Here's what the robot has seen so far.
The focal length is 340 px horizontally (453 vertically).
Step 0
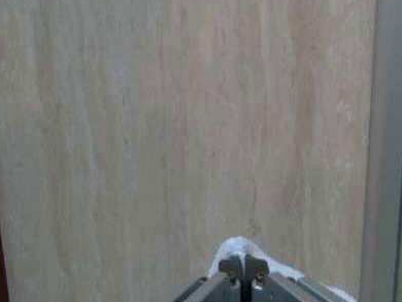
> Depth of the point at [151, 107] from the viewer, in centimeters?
44.1
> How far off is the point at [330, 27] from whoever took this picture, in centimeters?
40.2
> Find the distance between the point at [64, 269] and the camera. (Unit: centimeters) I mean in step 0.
48.8
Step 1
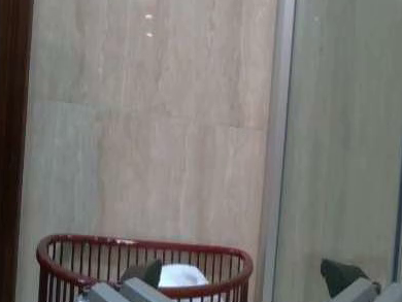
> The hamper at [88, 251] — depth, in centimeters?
69.5
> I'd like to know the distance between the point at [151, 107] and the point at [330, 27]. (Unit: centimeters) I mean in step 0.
23.8
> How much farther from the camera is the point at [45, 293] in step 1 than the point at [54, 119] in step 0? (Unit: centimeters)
10.8
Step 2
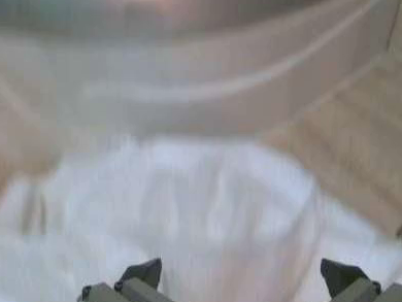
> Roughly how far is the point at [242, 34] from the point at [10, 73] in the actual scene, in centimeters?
34.4
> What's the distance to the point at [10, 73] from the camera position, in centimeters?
50.7
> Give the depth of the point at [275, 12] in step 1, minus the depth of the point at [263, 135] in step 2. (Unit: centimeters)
18.2
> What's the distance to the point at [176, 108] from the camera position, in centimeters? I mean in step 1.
72.5
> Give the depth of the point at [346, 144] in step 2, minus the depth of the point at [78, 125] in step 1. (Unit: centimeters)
-13.7
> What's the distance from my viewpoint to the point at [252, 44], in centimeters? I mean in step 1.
74.9
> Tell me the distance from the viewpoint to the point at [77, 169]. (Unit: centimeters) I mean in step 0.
46.5
